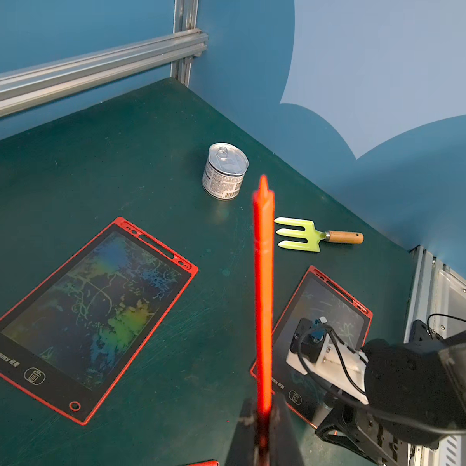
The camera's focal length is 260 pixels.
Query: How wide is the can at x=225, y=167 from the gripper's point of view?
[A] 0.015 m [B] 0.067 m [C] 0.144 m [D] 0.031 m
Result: B
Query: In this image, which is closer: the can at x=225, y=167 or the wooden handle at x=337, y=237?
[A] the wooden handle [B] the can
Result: B
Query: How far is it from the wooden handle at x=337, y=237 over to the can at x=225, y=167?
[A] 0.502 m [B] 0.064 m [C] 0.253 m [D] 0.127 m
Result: C
